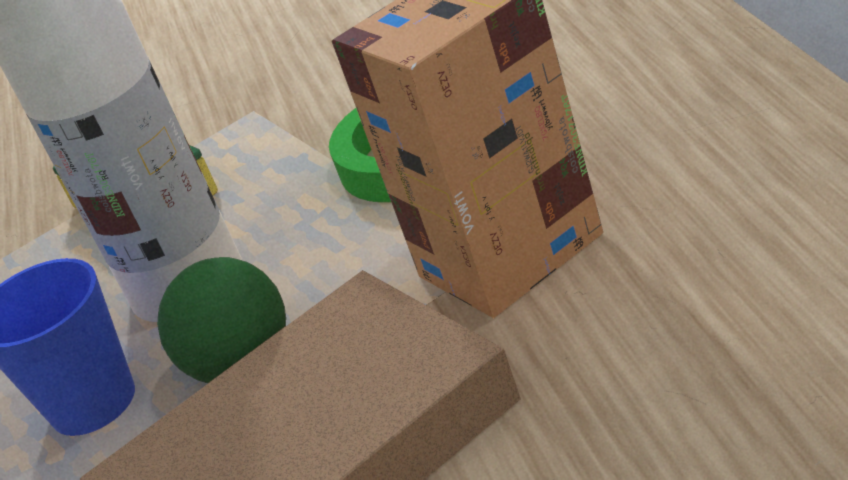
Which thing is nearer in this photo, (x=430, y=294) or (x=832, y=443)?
(x=832, y=443)

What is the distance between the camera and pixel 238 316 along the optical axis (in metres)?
0.704

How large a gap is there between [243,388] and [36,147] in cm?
46.8

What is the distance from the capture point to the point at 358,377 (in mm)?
662

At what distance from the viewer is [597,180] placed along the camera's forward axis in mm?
803

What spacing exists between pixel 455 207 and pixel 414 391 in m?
0.101

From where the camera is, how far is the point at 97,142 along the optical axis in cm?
73.9

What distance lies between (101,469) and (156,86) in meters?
0.225

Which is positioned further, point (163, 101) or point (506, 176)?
point (163, 101)

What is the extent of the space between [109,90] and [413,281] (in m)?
0.203

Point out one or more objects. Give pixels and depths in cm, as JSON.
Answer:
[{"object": "ball", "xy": [217, 315], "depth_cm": 70.1}]

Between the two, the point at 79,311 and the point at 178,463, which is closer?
the point at 178,463

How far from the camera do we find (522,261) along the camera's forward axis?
2.378 feet

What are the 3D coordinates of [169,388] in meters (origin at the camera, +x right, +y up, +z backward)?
(-0.146, -0.085, -0.760)

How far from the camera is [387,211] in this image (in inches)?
33.15

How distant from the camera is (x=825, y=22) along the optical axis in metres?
0.926

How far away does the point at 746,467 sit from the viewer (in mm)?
592

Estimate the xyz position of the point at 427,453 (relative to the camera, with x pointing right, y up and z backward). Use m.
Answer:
(0.002, -0.103, -0.638)
